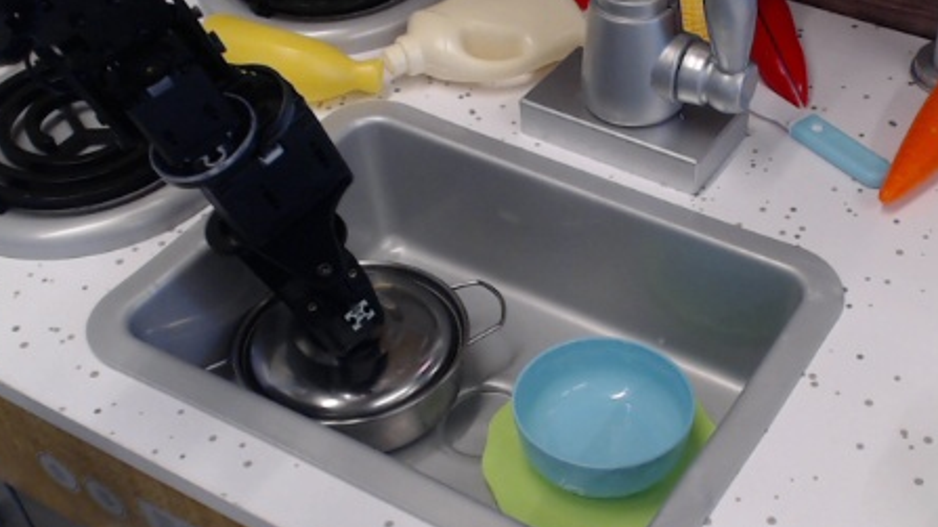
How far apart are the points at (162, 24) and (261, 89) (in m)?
0.060
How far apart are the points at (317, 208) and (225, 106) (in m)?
0.058
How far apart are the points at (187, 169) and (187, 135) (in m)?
0.013
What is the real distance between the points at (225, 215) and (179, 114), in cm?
4.9
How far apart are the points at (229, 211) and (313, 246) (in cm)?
3.2
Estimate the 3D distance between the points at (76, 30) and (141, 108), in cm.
4.6
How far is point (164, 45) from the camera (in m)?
0.422
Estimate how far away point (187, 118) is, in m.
0.425
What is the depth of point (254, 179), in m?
0.452
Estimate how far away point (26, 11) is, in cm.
34.8
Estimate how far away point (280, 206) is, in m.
0.465
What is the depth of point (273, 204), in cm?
46.3
